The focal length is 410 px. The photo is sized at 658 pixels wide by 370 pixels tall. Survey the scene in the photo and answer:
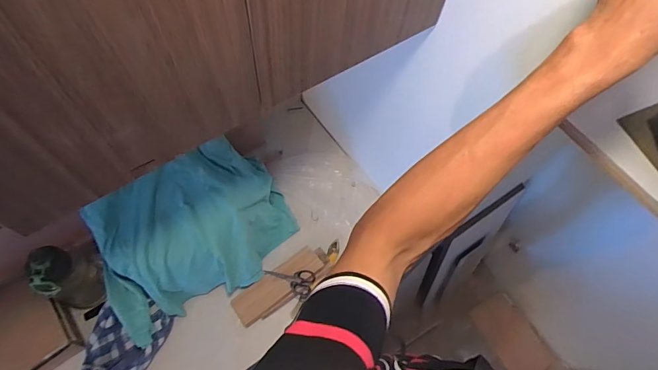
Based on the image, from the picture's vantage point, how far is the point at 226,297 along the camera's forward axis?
40.58 inches

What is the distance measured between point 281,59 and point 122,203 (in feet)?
1.804

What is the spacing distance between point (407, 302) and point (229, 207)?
3.877 feet

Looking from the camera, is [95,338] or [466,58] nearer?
[466,58]

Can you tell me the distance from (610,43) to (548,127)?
0.068 metres

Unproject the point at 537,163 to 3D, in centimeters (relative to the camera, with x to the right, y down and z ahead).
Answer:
(73.7, -7.6, 145.7)

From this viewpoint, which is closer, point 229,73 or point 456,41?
point 229,73

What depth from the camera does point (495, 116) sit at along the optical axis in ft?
1.101

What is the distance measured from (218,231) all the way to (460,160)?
70.5cm

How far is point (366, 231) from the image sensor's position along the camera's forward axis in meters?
0.376

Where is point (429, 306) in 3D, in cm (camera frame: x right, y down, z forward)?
(46.7, 56.5, 190.9)

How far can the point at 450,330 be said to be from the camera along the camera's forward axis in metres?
1.539

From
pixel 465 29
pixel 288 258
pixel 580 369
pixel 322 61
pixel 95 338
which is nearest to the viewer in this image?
pixel 322 61

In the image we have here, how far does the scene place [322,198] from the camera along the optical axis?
46.27 inches

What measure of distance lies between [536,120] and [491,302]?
1978 millimetres

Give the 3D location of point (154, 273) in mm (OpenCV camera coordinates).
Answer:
(-387, 197, 912)

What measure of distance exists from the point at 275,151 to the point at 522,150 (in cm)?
97.5

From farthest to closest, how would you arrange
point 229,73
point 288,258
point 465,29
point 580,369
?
point 580,369
point 288,258
point 465,29
point 229,73

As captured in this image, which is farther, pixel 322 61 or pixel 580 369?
pixel 580 369

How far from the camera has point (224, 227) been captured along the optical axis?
3.084 feet

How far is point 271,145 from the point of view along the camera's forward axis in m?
1.258

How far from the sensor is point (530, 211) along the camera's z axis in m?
1.588

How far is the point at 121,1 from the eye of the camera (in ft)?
1.064
